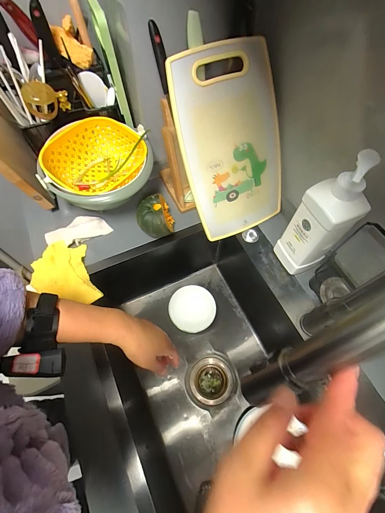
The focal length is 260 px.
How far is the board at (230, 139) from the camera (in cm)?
55.2
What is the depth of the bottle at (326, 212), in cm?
47.4
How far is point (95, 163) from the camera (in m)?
0.552
